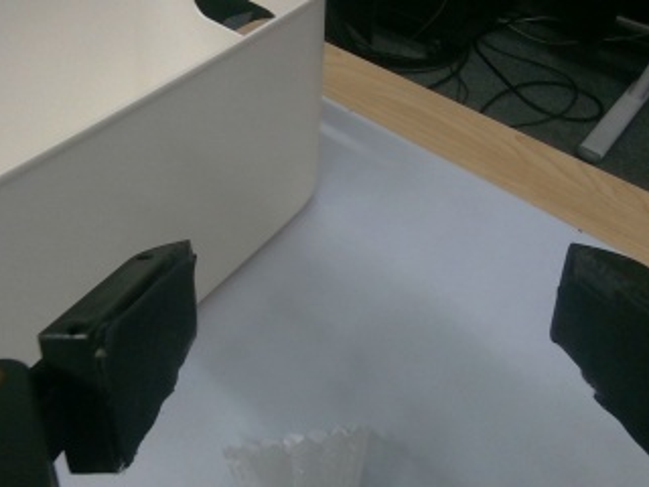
Roughly how far is pixel (x=291, y=37) from pixel (x=88, y=459) in the actual scene in cm? Digits only.
17.0
Is pixel (x=88, y=459) more remote from the camera than pixel (x=291, y=37)?
No
how far apart pixel (x=297, y=266) and pixel (x=1, y=248)
[cm] Digits only.
16.8
For this image, is the camera closer to pixel (x=128, y=268) or not, when compared with pixel (x=471, y=226)?
Yes
camera to pixel (x=1, y=248) distance pls
[cm] Digits only.
13.2
Camera-to-pixel (x=297, y=266) range in cm? Digits only.
28.0
How far off is pixel (x=437, y=39) from whoever took this picture in cm? Digits only.
149.6
